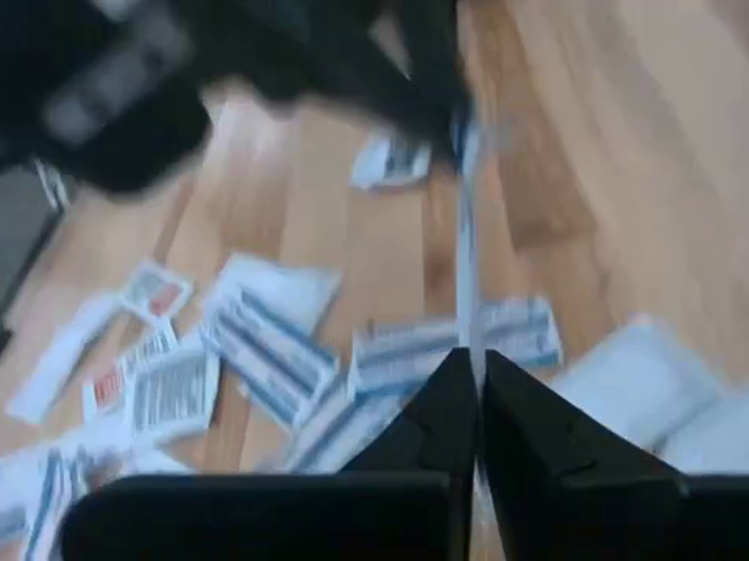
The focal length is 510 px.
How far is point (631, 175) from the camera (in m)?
0.232
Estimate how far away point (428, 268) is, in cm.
24.2
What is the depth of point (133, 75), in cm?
13.4
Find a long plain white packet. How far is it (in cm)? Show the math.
Pixel: (640, 382)
Opposite edges: (603, 341), (671, 430)
Size in the image = sqrt((671 - 603)^2 + (430 - 341)^2) = 112 px
Actual size: about 3.9 cm
Depth = focal length * actual size / size in the image = 510 * 3.9 / 112 = 17.8 cm
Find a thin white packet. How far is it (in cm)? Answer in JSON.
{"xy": [78, 334], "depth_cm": 31.0}
